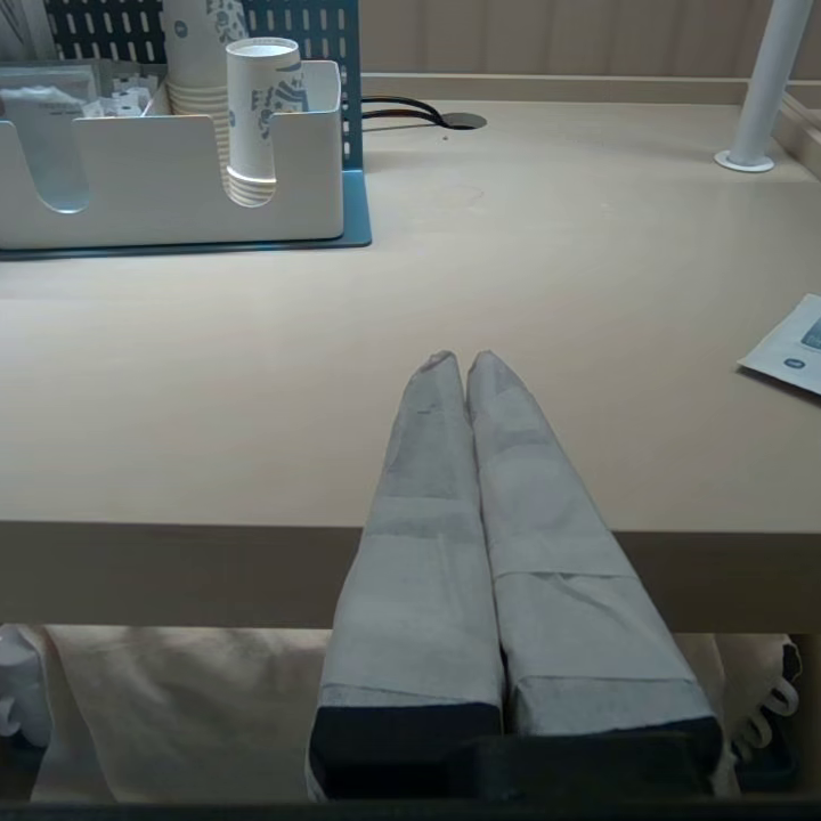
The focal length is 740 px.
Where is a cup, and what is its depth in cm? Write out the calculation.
Position in the image: (265, 87)
Edge pixels: (229, 110), (308, 107)
Size in the image = √((308 - 229)² + (110 - 107)²) = 79 px
True size ≈ 5.8 cm
Distance from the camera = focal length × true size / size in the image = 740 × 5.8 / 79 = 54.3 cm
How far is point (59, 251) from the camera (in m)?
0.590
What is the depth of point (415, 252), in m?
0.600
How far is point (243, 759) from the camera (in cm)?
73.3
